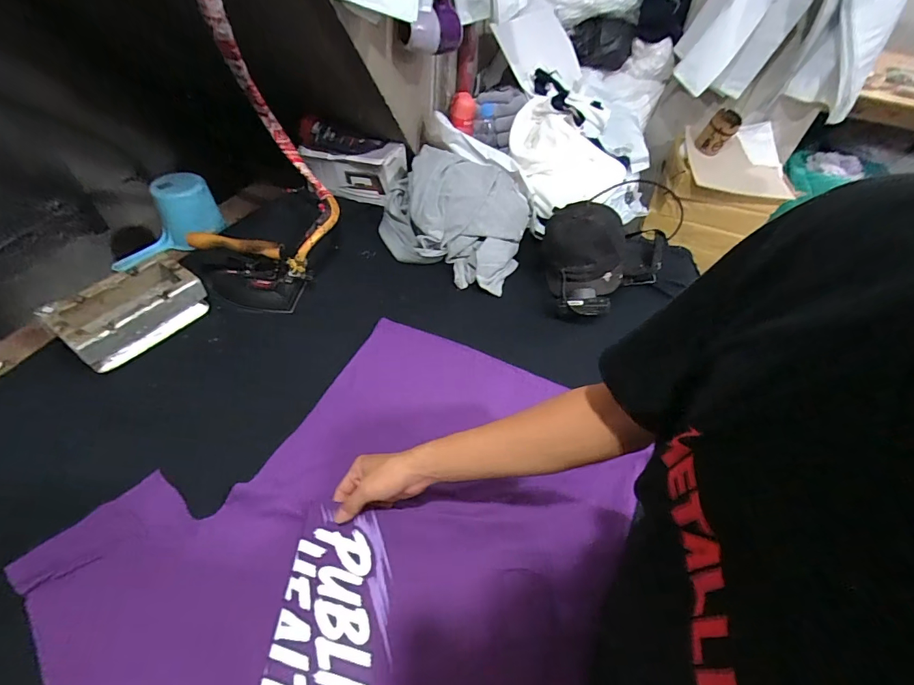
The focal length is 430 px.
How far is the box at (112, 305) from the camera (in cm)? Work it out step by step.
Edge pixels: (64, 344), (200, 280)
Actual span ≈ 27.4 cm
Span in pixels = √((200 - 64)² + (344 - 280)²) = 150 px
Distance from the camera = focal length · actual span / span in pixels = 430 · 27.4 / 150 = 78.5 cm
